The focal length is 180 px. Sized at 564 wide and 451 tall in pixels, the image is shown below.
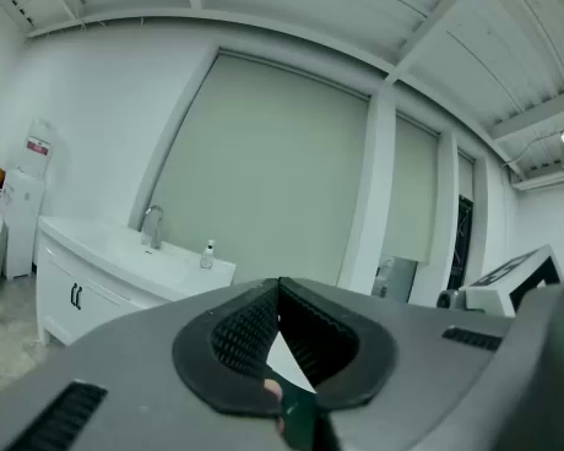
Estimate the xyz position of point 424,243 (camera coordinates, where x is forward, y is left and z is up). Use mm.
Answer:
(1616, -1424, -222)

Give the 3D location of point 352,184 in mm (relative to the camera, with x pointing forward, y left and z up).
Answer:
(1462, -592, 332)

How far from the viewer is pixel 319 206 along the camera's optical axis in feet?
4.623

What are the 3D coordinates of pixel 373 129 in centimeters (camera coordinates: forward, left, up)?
(139.7, -82.1, 82.8)

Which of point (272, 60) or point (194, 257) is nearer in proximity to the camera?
point (194, 257)

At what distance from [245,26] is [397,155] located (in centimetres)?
196.4

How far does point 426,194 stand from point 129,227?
2608mm

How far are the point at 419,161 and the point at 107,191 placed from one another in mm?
2809

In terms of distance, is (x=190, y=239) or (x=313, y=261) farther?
(x=313, y=261)

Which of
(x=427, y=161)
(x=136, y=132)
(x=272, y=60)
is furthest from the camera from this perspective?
(x=427, y=161)

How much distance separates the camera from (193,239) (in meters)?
1.244

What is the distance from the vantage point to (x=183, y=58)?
1.045m

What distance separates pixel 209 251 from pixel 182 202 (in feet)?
1.549

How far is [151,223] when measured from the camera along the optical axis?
46.63 inches

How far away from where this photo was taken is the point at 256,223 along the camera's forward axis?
1324 millimetres

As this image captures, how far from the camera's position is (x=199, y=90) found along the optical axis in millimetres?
1235

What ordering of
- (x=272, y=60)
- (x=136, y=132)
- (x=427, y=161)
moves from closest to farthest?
(x=136, y=132) → (x=272, y=60) → (x=427, y=161)

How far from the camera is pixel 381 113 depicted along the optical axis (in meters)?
1.362

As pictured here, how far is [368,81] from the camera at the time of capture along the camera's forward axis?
1328 mm

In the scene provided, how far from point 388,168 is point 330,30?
134.9cm

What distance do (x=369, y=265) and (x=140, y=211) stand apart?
1.692 meters

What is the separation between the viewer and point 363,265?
130.8cm

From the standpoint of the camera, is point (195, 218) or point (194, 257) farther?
point (195, 218)
